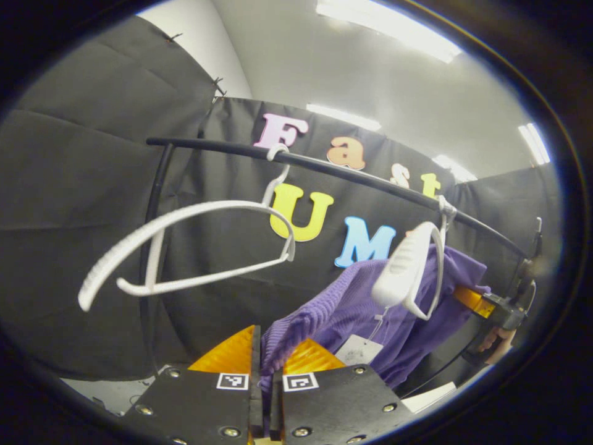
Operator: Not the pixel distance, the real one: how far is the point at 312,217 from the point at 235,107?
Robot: approx 0.975 metres
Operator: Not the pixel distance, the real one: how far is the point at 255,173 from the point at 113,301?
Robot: approx 1.055 metres
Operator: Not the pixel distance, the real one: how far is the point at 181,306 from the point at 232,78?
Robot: approx 2.292 metres
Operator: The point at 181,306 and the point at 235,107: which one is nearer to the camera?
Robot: Going with the point at 181,306.
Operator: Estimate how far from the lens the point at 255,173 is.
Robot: 1.078 metres from the camera.
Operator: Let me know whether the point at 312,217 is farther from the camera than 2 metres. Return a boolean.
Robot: false
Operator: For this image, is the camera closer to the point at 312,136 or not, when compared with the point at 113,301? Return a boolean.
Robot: false
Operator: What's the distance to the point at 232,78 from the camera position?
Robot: 1.429 metres from the camera.
